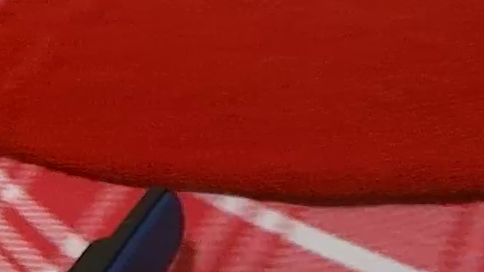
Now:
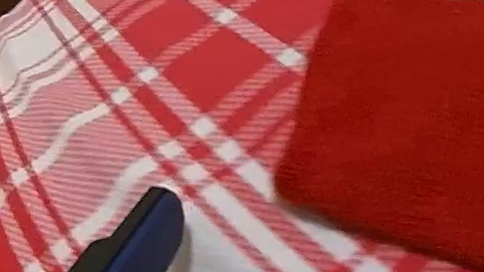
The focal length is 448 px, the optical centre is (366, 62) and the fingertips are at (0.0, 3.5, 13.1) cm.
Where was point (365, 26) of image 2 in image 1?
[16, 19]
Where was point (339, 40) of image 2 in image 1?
out of view
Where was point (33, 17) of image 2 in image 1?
out of view
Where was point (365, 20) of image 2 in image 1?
[18, 15]
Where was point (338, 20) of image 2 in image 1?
[1, 20]
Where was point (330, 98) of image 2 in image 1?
out of view
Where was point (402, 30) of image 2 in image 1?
[34, 17]
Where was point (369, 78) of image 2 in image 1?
[5, 53]
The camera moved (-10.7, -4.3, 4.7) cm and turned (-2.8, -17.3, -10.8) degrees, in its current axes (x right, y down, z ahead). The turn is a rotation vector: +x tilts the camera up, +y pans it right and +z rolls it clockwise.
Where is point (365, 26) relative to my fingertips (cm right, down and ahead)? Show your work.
Match in image 1: (16, 19)
Lens distortion: too large to triangulate
Depth by eye ≈ 16.1 cm
Right of the camera = (x - centre x) · depth / focal length = (365 - 366) · 16.1 / 448 = 0.0 cm
Down from the camera = (y - centre y) · depth / focal length = (26 - 62) · 16.1 / 448 = -1.3 cm
Offset = (right, down, depth) - fingertips = (0.0, -1.3, 16.1) - (0.0, 3.5, 13.1) = (0.0, -4.8, 3.0) cm
Between the fingers? no
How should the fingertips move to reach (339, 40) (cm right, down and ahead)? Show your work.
Match in image 1: out of view, so can't triangulate
Depth by eye ≈ 15.8 cm
Right of the camera = (x - centre x) · depth / focal length = (339 - 366) · 15.8 / 448 = -1.0 cm
Down from the camera = (y - centre y) · depth / focal length = (40 - 62) · 15.8 / 448 = -0.8 cm
Offset = (right, down, depth) - fingertips = (-1.0, -0.8, 15.8) - (0.0, 3.5, 13.1) = (-1.0, -4.3, 2.7) cm
Between the fingers? no
